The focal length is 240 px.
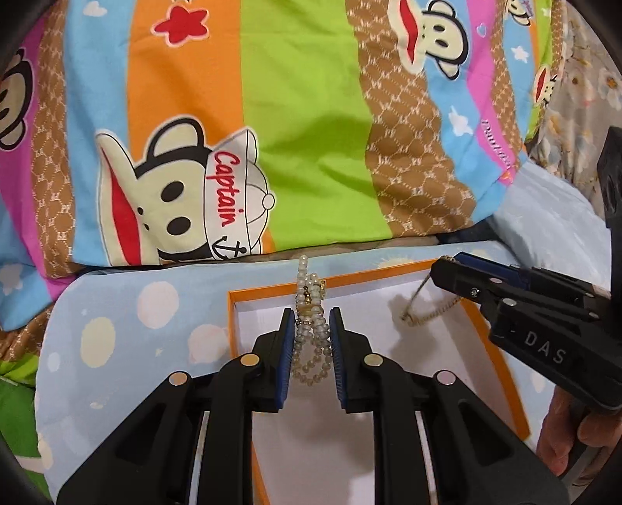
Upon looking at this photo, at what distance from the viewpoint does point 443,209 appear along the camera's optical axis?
0.283 metres

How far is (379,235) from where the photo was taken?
0.295 meters

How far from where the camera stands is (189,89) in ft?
0.602

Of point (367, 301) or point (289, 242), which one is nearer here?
point (367, 301)

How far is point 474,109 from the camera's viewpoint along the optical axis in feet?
1.055

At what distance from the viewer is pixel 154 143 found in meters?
0.186

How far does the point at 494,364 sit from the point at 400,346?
95 mm

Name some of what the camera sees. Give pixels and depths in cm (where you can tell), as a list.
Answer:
- striped cartoon-monkey blanket [303, 136]: 24.4 cm
- pearl bracelet [310, 330]
- orange tray [502, 357]: 14.1 cm
- watch band [429, 318]

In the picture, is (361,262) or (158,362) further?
(361,262)

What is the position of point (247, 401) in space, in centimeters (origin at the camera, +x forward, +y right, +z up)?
(6.4, -2.0, -4.8)

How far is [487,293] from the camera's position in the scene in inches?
3.63

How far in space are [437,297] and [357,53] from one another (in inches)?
12.11

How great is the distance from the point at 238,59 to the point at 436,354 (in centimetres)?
35.6

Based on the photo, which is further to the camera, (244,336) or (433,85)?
(433,85)

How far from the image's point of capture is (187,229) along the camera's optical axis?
0.737 feet

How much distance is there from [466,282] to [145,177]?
0.276 m

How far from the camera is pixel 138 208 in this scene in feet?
0.629

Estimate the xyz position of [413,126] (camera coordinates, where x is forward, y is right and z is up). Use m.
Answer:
(0.272, 0.139, 0.171)
